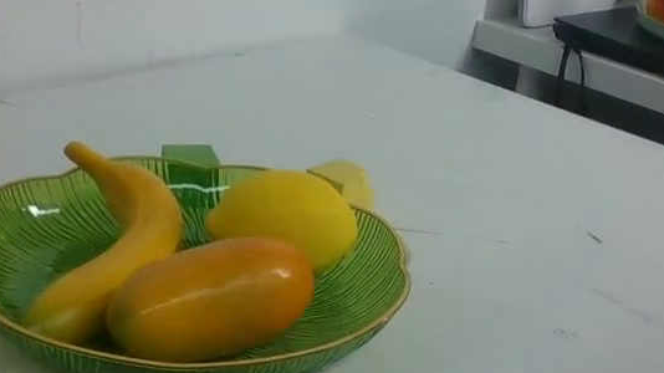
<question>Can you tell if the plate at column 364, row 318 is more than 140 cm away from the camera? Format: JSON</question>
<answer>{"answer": false}</answer>
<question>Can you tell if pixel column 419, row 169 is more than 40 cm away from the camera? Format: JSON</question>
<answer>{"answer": true}</answer>
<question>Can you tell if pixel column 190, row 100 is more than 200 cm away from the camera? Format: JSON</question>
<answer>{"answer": false}</answer>
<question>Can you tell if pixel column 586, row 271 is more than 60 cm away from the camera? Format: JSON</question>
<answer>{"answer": true}</answer>
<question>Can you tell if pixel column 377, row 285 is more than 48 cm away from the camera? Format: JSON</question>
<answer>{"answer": true}</answer>
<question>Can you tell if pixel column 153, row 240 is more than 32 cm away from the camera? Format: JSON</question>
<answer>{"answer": true}</answer>
